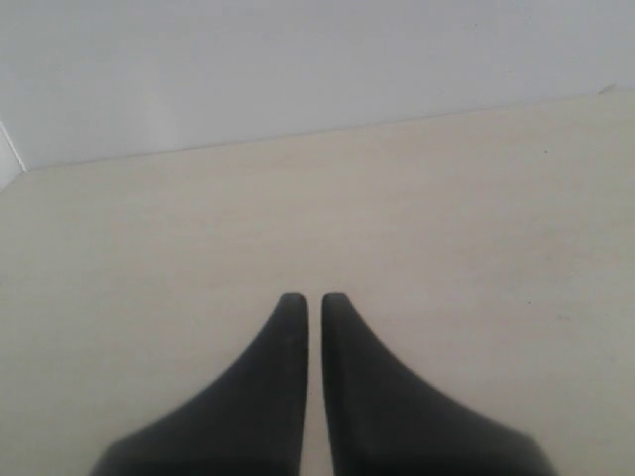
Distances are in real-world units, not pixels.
Q1. Could you work out the distance between pixel (449, 87) and pixel (153, 120)?
A1. Approximately 375 mm

Q2. Could you work out the distance between pixel (588, 291) and pixel (283, 102)?
A2. Approximately 402 mm

Q3. Could you work out the distance between pixel (611, 339) and pixel (256, 158)?
A3. Approximately 428 mm

Q4. From where this photo was taken, how far away is pixel (611, 339)?
A4. Approximately 320 mm

Q5. How much farther into the scene does pixel (283, 102) lie than pixel (588, 291)?
A5. Approximately 256 mm

